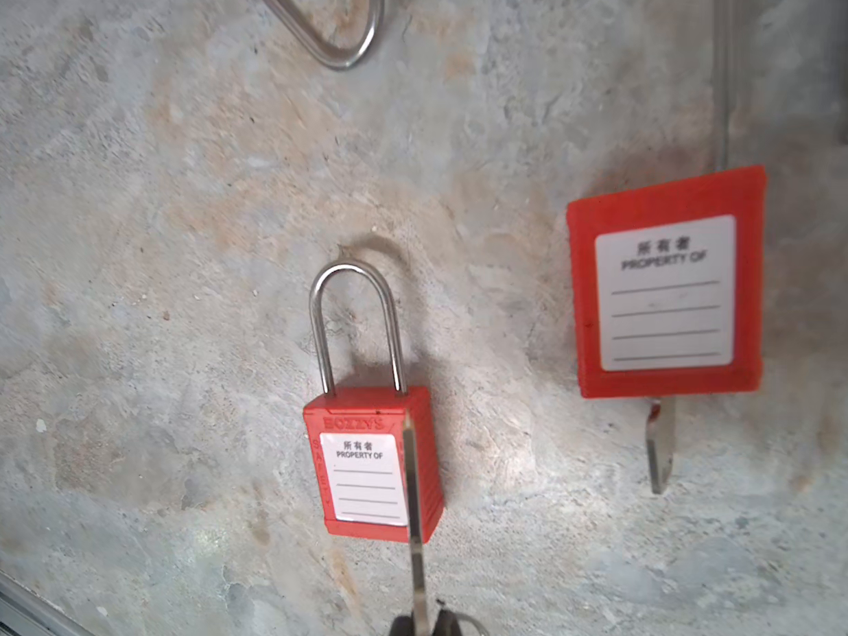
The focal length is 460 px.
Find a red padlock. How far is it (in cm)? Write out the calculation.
Pixel: (355, 418)
Opposite edges: (303, 411), (429, 395)
Size in pixels = sqrt((429 - 303)^2 + (411 - 395)^2) = 127 px
True size ≈ 4.1 cm
Depth = focal length * true size / size in pixels = 460 * 4.1 / 127 = 14.9 cm
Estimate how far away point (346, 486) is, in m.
0.155
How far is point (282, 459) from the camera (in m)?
0.189
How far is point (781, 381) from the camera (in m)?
0.119
